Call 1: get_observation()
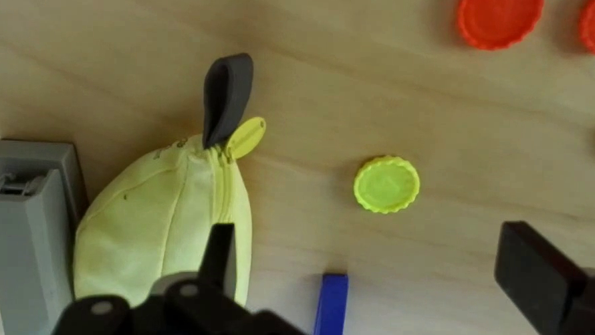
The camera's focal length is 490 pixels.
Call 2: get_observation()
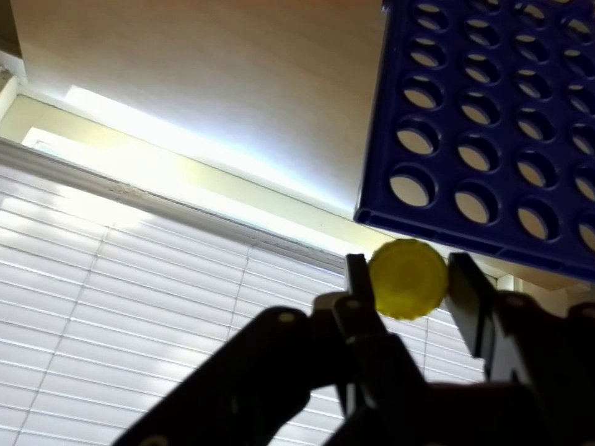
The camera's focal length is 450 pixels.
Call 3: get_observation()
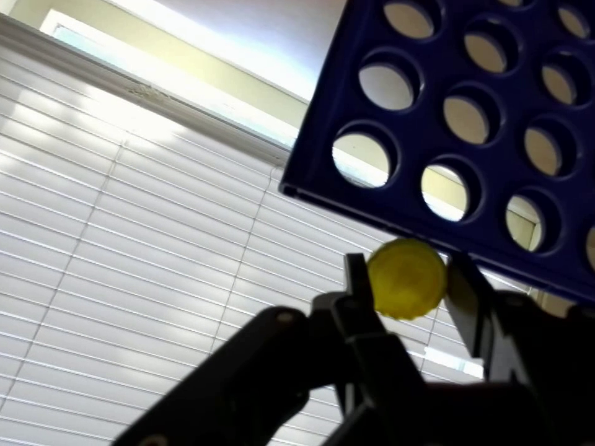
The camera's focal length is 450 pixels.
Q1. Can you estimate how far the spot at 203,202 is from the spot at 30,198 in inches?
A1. About 7.8 inches apart.

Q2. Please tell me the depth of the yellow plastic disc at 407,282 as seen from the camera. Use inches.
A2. Looks like 5.7 inches.

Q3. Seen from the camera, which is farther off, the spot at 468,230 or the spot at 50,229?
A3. I think the spot at 50,229.

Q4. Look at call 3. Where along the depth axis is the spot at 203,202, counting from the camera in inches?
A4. Roughly 24.3 inches from the viewpoint.

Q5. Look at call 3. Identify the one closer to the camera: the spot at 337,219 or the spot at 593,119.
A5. The spot at 593,119 is closest.

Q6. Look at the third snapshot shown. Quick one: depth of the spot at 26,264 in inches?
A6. About 21.5 inches from the camera.

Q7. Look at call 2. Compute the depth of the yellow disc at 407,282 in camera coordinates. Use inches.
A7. 6.1 inches from the camera.

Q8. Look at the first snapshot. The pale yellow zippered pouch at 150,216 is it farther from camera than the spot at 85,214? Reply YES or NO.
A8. NO

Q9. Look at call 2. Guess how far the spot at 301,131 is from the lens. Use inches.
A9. It's 22.6 inches away.

